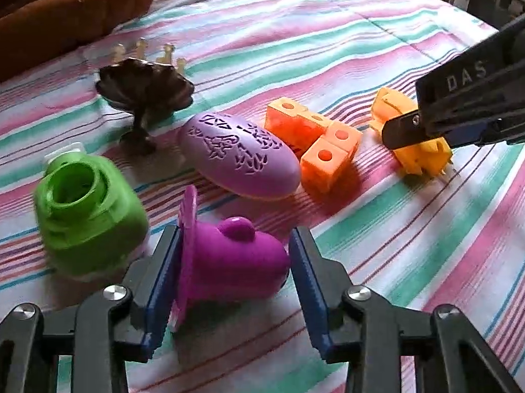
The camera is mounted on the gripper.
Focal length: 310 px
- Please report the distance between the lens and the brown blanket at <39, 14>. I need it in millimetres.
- 255 mm
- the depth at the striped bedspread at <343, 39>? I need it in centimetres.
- 30.3 cm
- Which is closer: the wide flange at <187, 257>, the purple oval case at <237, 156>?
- the wide flange
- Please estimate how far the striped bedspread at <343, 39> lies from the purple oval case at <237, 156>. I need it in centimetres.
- 22.3 cm
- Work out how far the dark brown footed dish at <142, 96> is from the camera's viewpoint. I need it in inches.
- 7.1 in
